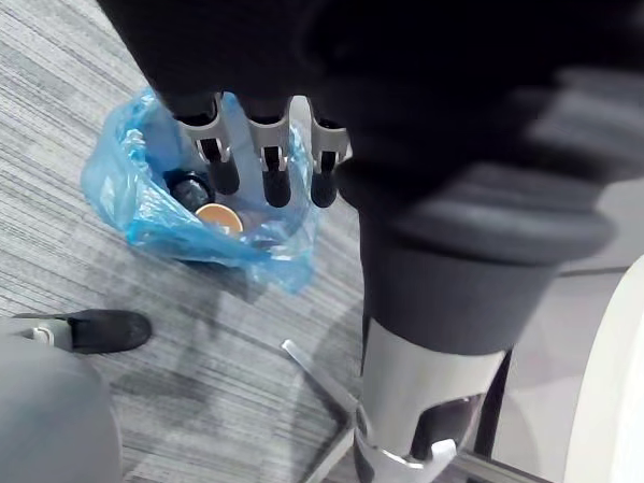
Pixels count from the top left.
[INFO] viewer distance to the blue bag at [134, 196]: 30.1 cm.
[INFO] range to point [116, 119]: 33.5 cm.
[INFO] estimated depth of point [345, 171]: 6.9 cm.
